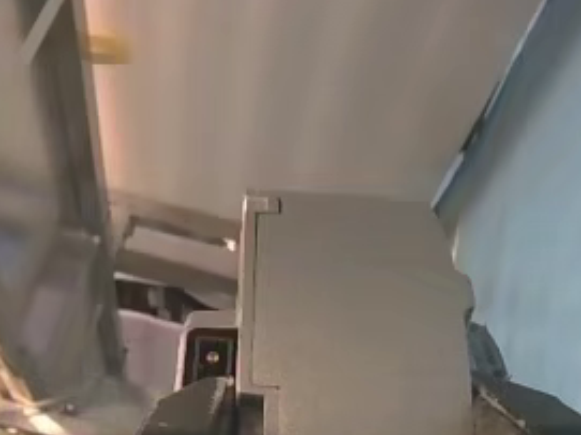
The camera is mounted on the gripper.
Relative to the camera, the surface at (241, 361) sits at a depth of 93 millimeters.
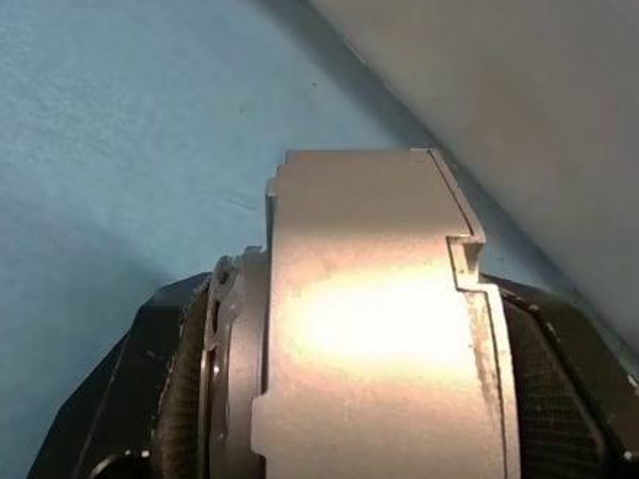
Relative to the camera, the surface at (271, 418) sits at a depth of 65 millimeters.
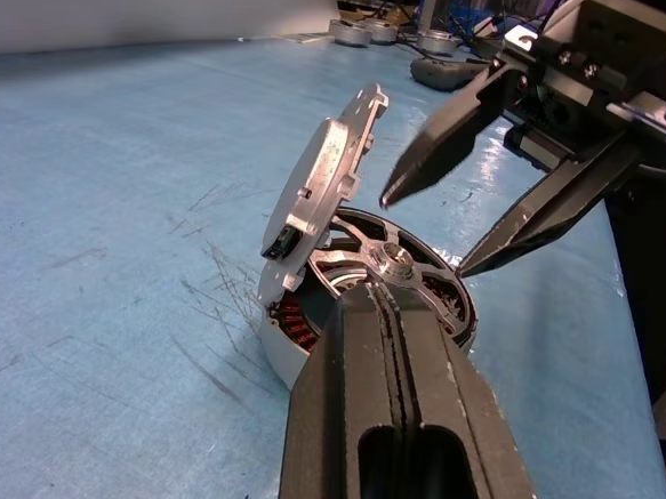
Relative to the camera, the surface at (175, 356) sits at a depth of 193 millimeters.
